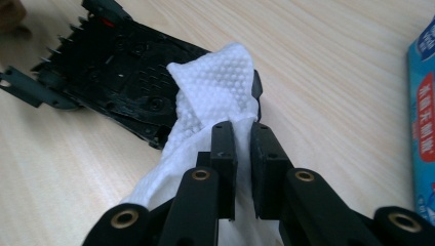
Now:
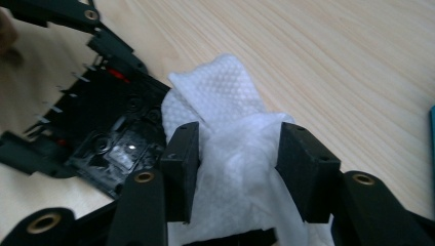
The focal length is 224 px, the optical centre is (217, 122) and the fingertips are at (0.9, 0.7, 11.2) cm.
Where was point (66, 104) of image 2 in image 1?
[65, 47]
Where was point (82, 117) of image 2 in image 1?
[78, 55]
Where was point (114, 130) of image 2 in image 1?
[105, 63]
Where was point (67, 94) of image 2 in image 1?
[66, 40]
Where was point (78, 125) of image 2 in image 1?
[75, 62]
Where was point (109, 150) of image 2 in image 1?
[101, 78]
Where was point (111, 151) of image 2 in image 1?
[102, 79]
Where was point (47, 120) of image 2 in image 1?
[50, 60]
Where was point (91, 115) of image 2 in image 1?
[86, 53]
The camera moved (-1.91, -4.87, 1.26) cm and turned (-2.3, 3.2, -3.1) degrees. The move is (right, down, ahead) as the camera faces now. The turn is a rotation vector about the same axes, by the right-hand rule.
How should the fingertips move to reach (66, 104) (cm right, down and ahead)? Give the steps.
In image 1: (65, 47)
Lens distortion: small
Corrected for the turn = (65, 47) rotated by (2.3, -3.2, 3.1) degrees = (48, 25)
Shift in y = 25 - 104 = -79 px
Pixels from centre = 25 - 122 = -97 px
Depth = (focal length * move down - pixels from centre * move ahead) / shift = (224 * (-4.87) - (-97) * 1.26) / (-79) = (-1090.88 - (-122.22)) / (-79) = -968.66 / (-79) = 12.3 cm
Right of the camera = (x - centre x) * depth / focal length = (66 - 217) * 12.3 / 224 = -8.3 cm
Down from the camera = (y - centre y) * depth / focal length = (104 - 122) * 12.3 / 224 = -1.0 cm
From the fingertips = (right, down, depth) - fingertips = (-8.3, -1.0, 12.3) - (0.9, 0.7, 11.2) = (-9.2, -1.7, 1.1) cm
Would the fingertips close on that exact spot? no
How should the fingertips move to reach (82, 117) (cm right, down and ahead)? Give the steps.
In image 1: (78, 55)
Lens distortion: small
Corrected for the turn = (78, 55) rotated by (2.3, -3.2, 3.1) degrees = (62, 34)
Shift in y = 34 - 117 = -83 px
Pixels from centre = 34 - 122 = -88 px
Depth = (focal length * move down - pixels from centre * move ahead) / shift = (224 * (-4.87) - (-88) * 1.26) / (-83) = (-1090.88 - (-110.88)) / (-83) = -980 / (-83) = 11.8 cm
Right of the camera = (x - centre x) * depth / focal length = (82 - 217) * 11.8 / 224 = -7.1 cm
Down from the camera = (y - centre y) * depth / focal length = (117 - 122) * 11.8 / 224 = -0.3 cm
From the fingertips = (right, down, depth) - fingertips = (-7.1, -0.3, 11.8) - (0.9, 0.7, 11.2) = (-8.0, -1.0, 0.6) cm
Would the fingertips close on that exact spot? no
